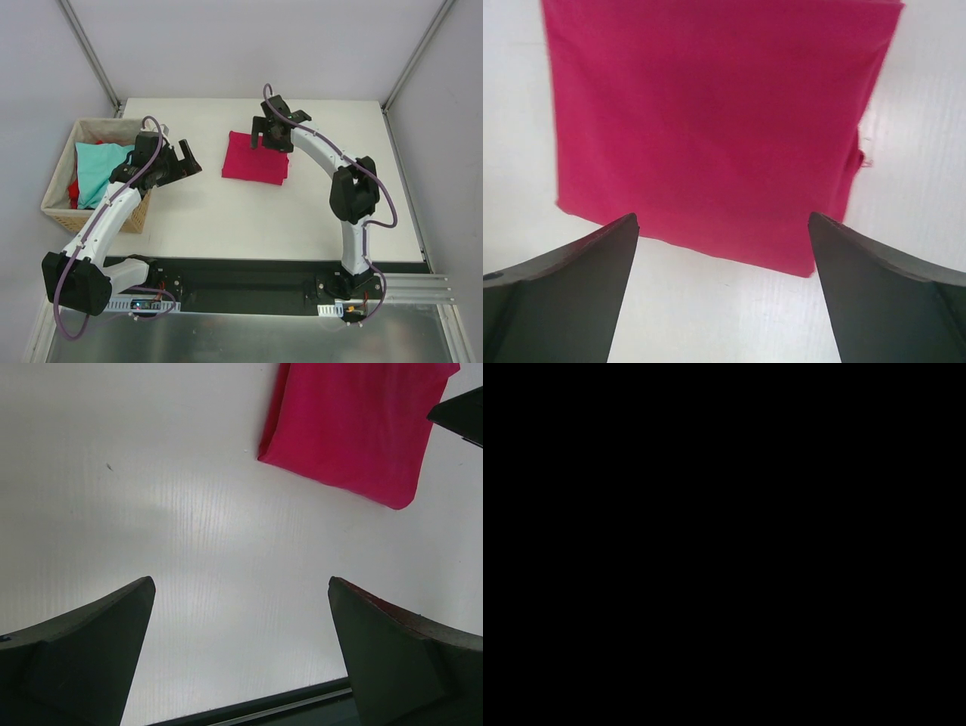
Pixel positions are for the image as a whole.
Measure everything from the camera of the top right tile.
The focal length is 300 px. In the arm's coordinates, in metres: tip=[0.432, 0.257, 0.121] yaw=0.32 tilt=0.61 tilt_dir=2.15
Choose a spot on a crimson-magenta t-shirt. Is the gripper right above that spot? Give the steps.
Crimson-magenta t-shirt: at (709, 121)
Where the gripper would land: (739, 178)
Error right in the image ≈ -0.022 m
Error up in the image ≈ 0.042 m
Image right, in the arm's axes = (cos(yaw), sin(yaw)) = (cos(0.32), sin(0.32)) = (0.949, 0.315)
Image up, in the arm's axes = (-sin(yaw), cos(yaw)) = (-0.315, 0.949)
Move = error right × image right + error up × image up = -0.022 × (0.949, 0.315) + 0.042 × (-0.315, 0.949) = (-0.034, 0.033) m
Goal = tip + move = (0.432, 0.257) + (-0.034, 0.033) = (0.398, 0.290) m
Distance to move = √((-0.034)² + 0.033²) = 0.047 m
Lined up (within 0.02 m)? 0.047 ≥ 0.02, so no
